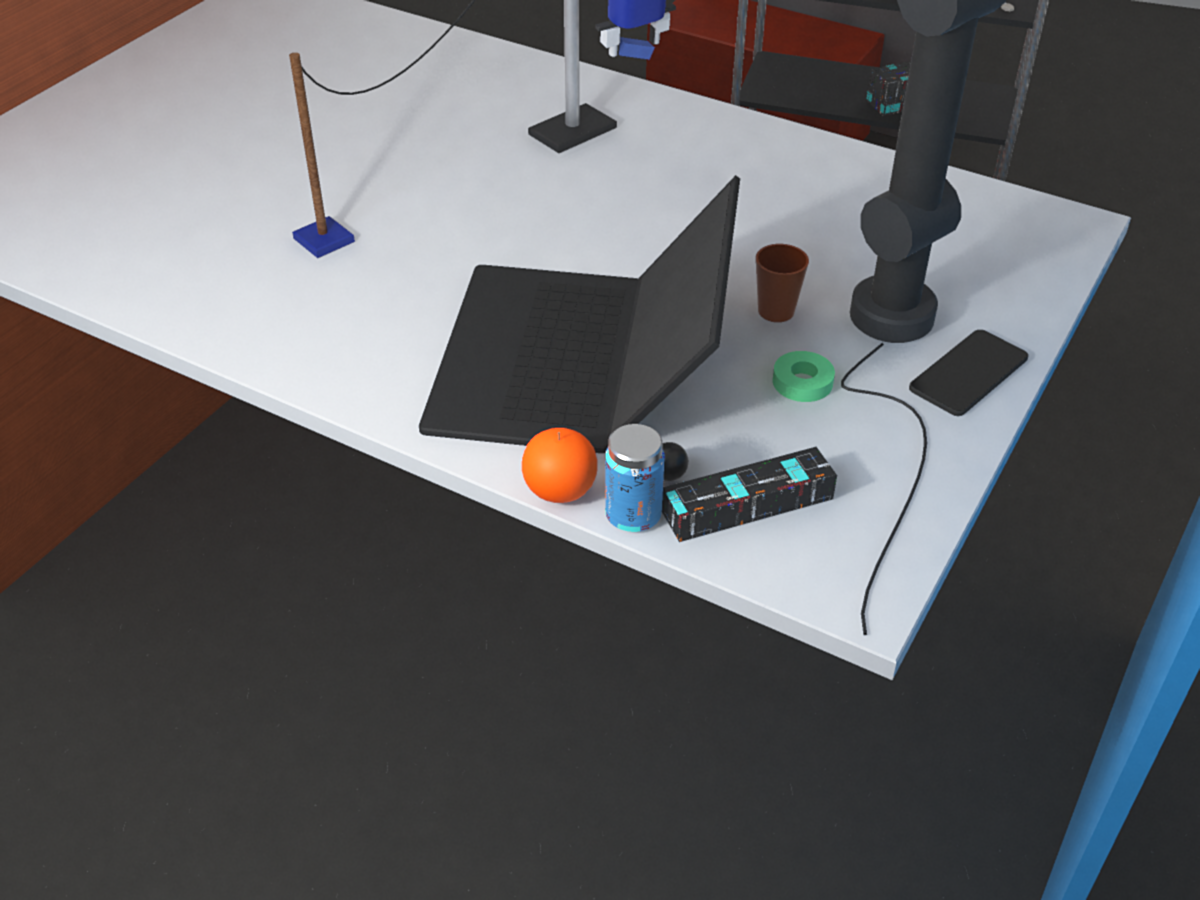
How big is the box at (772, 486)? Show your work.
Real span ≈ 18.8 cm
Edges: (664, 516), (832, 470)
Span in pixels = √((832 − 664)² + (516 − 470)²) = 174 px
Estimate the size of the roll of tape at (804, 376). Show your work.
Real span ≈ 7.1 cm
Edges: (773, 376), (833, 376)
Span in pixels = 833 − 773 = 60 px
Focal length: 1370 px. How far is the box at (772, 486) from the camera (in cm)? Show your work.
Depth = focal length × real span ÷ span in pixels = 1370 × 18.8 ÷ 174 = 148.0 cm
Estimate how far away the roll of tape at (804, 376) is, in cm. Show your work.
Depth = focal length × real span ÷ span in pixels = 1370 × 7.1 ÷ 60 = 162.1 cm
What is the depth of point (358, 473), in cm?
266.1
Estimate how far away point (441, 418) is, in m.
1.57
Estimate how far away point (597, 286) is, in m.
1.75
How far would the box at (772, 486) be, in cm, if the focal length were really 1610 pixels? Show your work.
Depth = focal length × real span ÷ span in pixels = 1610 × 18.8 ÷ 174 = 174.0 cm
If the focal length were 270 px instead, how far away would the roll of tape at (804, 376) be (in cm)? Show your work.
Depth = focal length × real span ÷ span in pixels = 270 × 7.1 ÷ 60 = 31.9 cm
